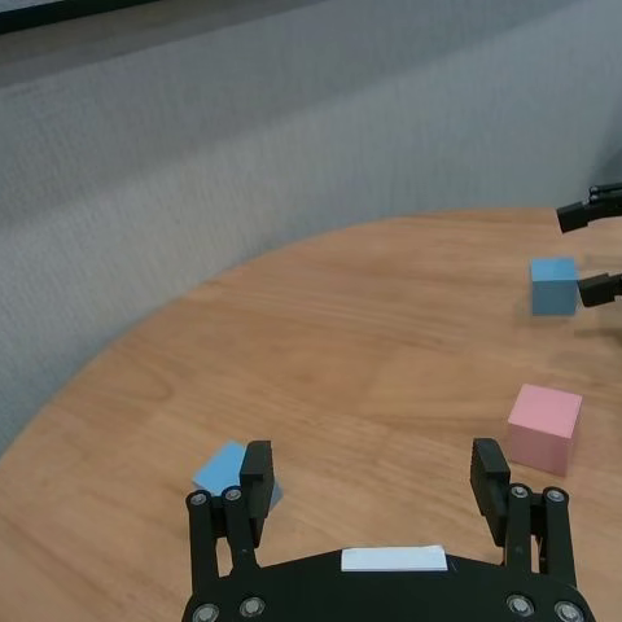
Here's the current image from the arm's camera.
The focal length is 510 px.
Query: how wide would u say the pale pink block near (546,414) is
Measure in centimetres.
Result: It's about 3.0 centimetres across.
Query: How far into the scene is the pale pink block near (546,414), counting from the camera, in centimetres?
Result: About 25.5 centimetres.
